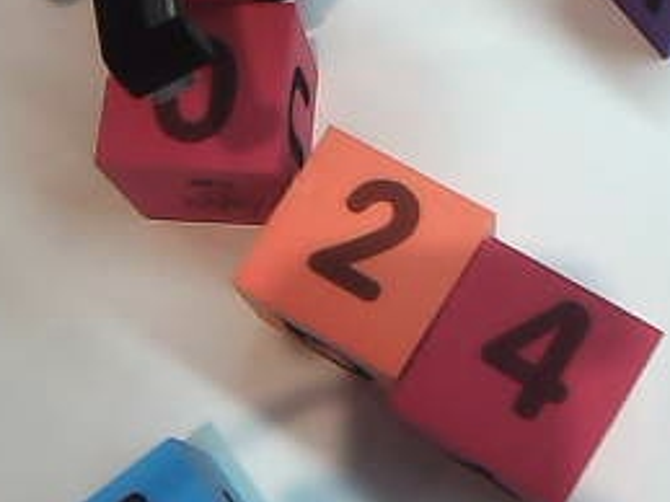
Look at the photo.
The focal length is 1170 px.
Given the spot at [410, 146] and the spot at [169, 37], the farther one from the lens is the spot at [410, 146].
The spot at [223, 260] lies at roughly 35.8 cm from the camera.
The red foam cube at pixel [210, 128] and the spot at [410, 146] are 7.4 cm apart.
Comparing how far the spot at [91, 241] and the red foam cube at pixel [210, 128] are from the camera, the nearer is the red foam cube at pixel [210, 128].
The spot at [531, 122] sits 35.8 cm from the camera.
